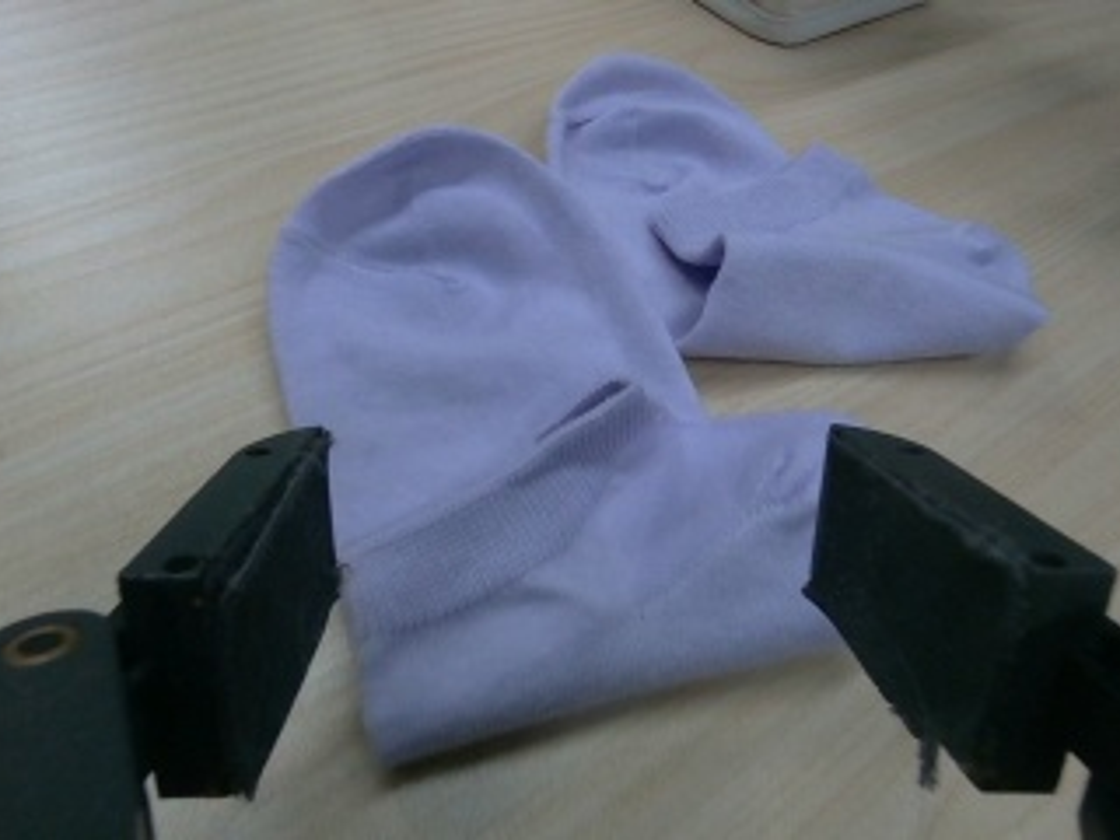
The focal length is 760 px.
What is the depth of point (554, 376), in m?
0.169
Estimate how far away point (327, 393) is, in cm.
15.7
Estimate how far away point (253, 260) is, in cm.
17.7
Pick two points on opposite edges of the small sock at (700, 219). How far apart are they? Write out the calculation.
True size ≈ 11.6 cm
Edge pixels: (550, 142), (957, 353)
Size in the image = √((957 - 550)² + (353 - 142)²) = 458 px
